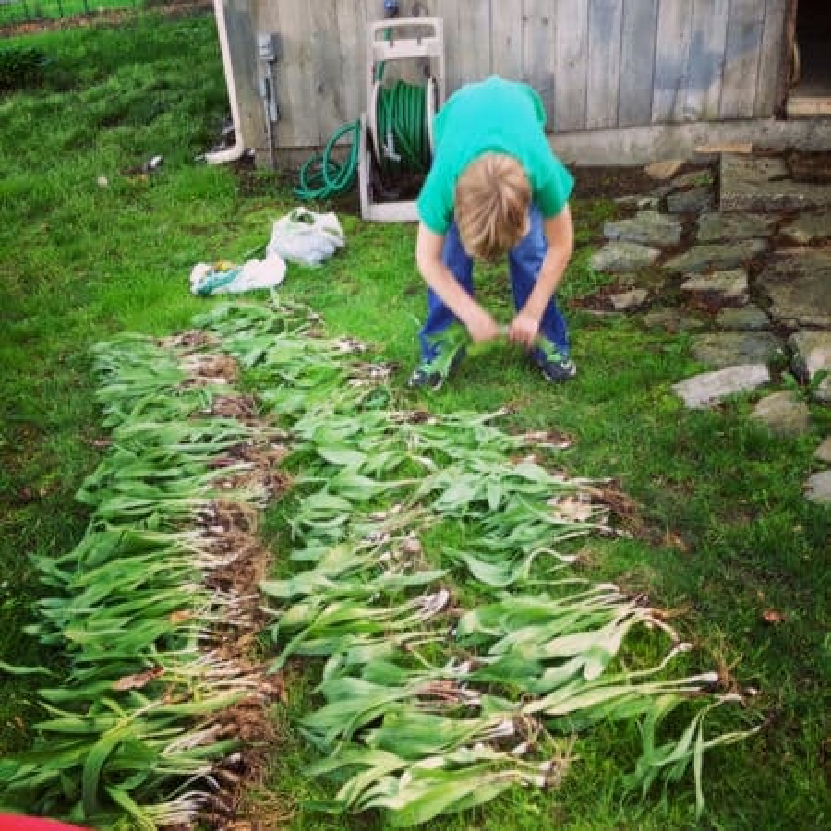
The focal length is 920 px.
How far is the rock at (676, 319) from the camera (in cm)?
443.4
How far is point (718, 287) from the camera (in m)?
4.660
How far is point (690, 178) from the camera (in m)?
6.027
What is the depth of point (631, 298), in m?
4.688
